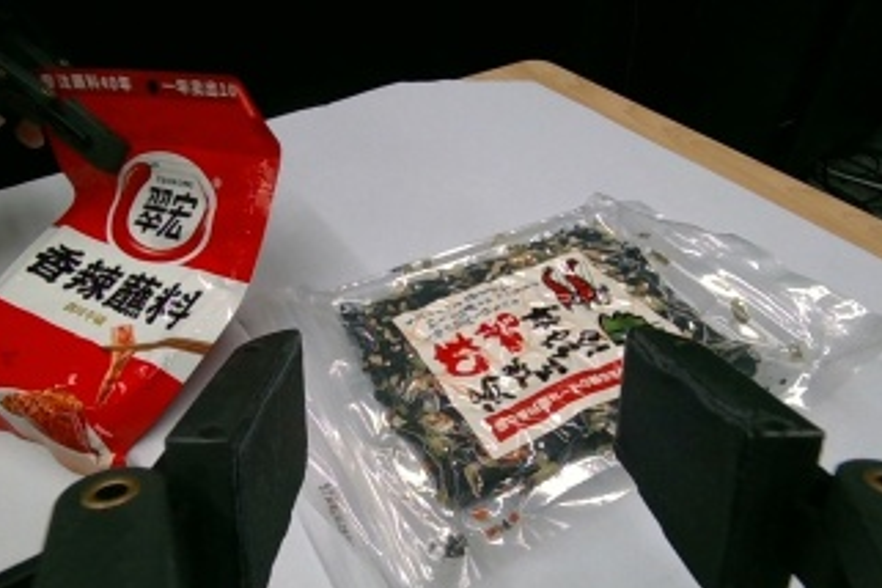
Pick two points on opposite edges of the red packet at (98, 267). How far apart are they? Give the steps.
Actual size ≈ 19.4 cm
Endpoints: (8, 429), (207, 75)
Size in the image = sqrt((207 - 8)^2 + (429 - 75)^2) = 406 px
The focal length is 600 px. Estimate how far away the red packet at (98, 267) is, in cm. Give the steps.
Depth = focal length * actual size / size in the image = 600 * 19.4 / 406 = 28.7 cm
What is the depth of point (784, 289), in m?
0.306
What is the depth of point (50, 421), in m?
0.264
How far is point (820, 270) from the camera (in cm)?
35.0
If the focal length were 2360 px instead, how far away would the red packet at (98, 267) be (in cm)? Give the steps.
Depth = focal length * actual size / size in the image = 2360 * 19.4 / 406 = 112.8 cm
